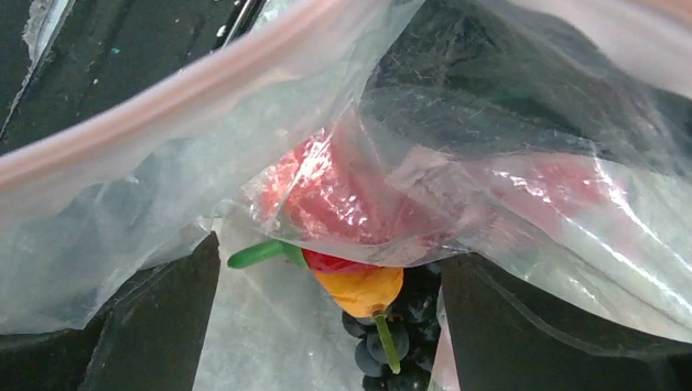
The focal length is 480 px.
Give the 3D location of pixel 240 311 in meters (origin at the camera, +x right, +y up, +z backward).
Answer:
(-0.051, -0.056, -0.234)

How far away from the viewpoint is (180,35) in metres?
0.210

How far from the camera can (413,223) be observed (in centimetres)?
15.8

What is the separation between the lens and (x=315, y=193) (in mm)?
154

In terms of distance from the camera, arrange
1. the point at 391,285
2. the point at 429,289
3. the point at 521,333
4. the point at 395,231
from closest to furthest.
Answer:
the point at 521,333
the point at 395,231
the point at 391,285
the point at 429,289

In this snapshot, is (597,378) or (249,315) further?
(249,315)

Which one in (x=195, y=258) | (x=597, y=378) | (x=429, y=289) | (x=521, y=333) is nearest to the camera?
(x=597, y=378)

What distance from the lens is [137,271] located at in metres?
0.112

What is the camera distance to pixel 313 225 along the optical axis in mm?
157

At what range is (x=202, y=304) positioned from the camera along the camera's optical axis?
13.5 cm

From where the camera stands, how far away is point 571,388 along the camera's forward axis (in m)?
0.063

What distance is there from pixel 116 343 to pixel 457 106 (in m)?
0.104

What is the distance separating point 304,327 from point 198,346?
4.41 inches

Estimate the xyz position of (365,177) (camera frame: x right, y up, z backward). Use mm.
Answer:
(6, 6, -152)

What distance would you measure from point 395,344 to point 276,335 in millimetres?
62

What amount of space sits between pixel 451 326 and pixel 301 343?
12.6 cm

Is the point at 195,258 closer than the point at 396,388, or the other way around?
the point at 195,258

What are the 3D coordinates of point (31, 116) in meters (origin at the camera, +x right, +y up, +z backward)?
(-0.135, 0.034, -0.203)

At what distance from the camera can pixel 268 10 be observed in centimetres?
21.6

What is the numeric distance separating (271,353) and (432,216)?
0.127 metres

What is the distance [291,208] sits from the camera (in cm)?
15.5

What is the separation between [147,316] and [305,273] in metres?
0.140
